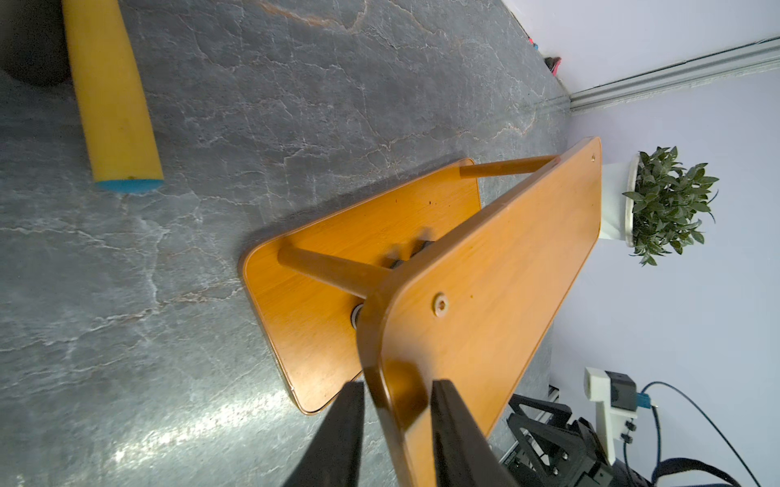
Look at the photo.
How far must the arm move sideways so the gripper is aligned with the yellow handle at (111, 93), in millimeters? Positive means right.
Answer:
-126
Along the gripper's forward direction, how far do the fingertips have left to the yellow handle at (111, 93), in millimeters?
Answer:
75
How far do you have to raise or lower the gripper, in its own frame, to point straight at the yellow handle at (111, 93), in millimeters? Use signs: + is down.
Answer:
-88
